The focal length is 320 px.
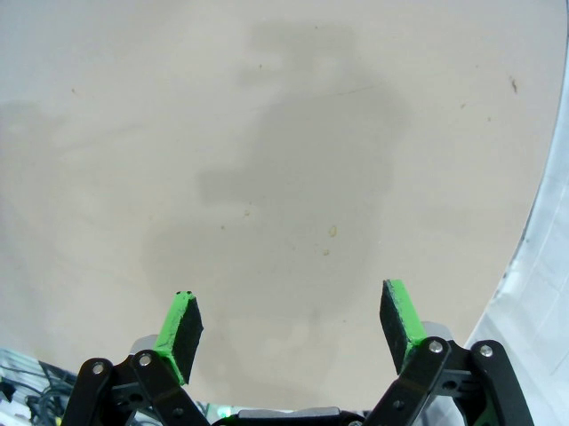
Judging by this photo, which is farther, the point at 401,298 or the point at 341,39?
the point at 341,39

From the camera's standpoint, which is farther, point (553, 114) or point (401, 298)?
point (553, 114)

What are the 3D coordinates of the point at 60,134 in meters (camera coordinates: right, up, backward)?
(-0.205, 0.077, -0.235)

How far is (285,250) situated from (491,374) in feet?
0.747

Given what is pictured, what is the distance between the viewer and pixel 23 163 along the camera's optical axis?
24.2 cm

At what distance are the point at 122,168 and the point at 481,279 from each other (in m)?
0.395

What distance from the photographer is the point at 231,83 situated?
232 millimetres

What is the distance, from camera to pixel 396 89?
0.781 feet

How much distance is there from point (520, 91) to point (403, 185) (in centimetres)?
16.2

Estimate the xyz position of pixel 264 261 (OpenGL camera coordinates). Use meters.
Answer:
(-0.019, -0.039, -0.298)

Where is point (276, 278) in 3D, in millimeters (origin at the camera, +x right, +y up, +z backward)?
(-9, -57, -306)

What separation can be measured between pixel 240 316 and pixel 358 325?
0.425ft

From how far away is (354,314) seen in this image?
33.0 centimetres

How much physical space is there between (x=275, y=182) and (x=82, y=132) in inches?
7.03

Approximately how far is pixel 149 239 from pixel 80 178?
89mm

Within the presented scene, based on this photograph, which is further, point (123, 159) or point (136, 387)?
point (123, 159)

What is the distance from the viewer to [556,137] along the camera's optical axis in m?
0.263

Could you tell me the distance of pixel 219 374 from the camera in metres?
0.362

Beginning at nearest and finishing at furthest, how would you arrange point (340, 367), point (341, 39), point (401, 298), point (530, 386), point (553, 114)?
point (401, 298) → point (341, 39) → point (553, 114) → point (340, 367) → point (530, 386)

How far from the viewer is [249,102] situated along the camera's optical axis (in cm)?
23.9

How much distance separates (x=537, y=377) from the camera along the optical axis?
2.822 ft

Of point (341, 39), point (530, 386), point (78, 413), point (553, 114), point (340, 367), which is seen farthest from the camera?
point (530, 386)

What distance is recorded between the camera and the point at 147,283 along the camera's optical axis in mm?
302
